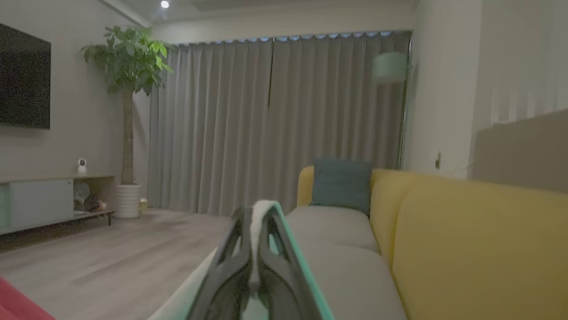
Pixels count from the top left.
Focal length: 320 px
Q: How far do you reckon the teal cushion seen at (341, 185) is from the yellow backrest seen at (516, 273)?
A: 2.18 m.
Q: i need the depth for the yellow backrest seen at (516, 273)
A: 0.42 m.
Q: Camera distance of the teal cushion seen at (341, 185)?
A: 2.59 m.
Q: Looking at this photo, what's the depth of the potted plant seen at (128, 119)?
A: 3.38 m.
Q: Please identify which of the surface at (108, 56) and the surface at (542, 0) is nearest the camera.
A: The surface at (542, 0).
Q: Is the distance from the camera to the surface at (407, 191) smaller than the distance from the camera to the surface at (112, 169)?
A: Yep.
